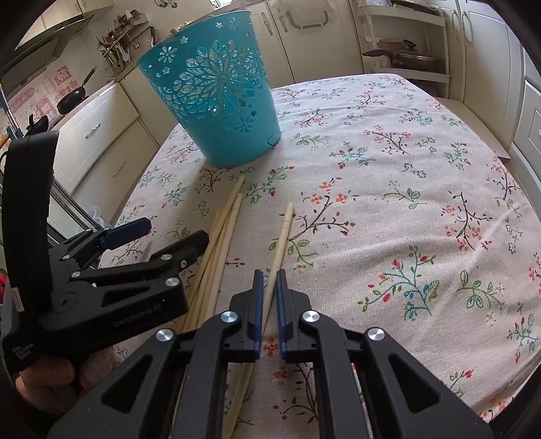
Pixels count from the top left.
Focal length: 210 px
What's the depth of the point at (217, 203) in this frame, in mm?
197 millimetres
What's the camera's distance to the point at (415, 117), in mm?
189 millimetres
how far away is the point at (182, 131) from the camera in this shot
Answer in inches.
14.2 inches
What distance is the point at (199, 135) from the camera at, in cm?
19.4 centimetres
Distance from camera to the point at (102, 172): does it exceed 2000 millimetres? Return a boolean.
False
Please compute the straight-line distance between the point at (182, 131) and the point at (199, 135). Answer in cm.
21.8 centimetres
